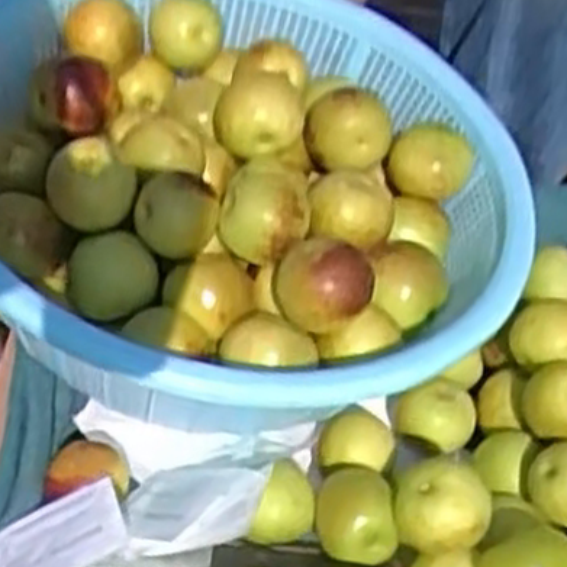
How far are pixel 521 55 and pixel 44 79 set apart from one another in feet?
1.19

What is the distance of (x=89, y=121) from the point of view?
514mm

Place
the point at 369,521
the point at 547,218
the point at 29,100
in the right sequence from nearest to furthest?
the point at 369,521 < the point at 29,100 < the point at 547,218

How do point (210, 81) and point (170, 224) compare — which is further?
point (210, 81)

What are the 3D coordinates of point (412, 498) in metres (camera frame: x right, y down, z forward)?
(0.050, 0.084, 0.453)

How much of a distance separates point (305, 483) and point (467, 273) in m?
0.12

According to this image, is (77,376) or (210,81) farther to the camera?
(210,81)

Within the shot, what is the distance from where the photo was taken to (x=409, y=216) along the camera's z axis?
55.2cm

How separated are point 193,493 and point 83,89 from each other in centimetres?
18.5

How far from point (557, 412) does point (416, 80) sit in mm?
187

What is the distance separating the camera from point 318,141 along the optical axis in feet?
1.81

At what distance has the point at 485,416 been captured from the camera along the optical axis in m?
0.54

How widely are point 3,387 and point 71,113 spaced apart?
0.12 metres

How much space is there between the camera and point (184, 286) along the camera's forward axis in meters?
0.49

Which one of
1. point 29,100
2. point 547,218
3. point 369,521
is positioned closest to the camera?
point 369,521

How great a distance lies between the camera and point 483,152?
557 millimetres

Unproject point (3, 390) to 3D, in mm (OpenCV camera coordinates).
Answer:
(-124, 48, 508)

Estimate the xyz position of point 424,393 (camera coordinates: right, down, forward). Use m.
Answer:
(0.062, 0.049, 0.515)

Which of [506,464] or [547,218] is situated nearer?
[506,464]

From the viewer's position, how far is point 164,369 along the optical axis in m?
0.42

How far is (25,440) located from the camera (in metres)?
0.49

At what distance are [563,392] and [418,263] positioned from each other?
0.278 feet

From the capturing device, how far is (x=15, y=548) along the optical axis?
1.472 feet
